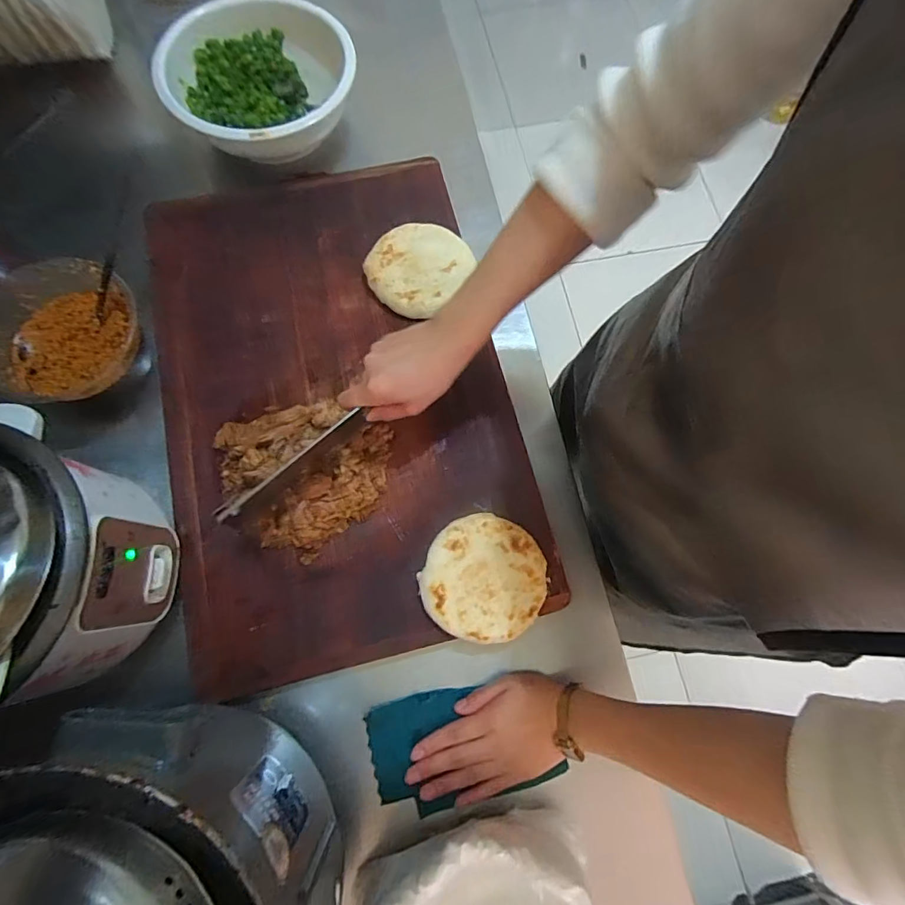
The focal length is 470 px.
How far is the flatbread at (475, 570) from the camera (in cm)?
48.2
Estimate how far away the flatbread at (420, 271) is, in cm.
57.9
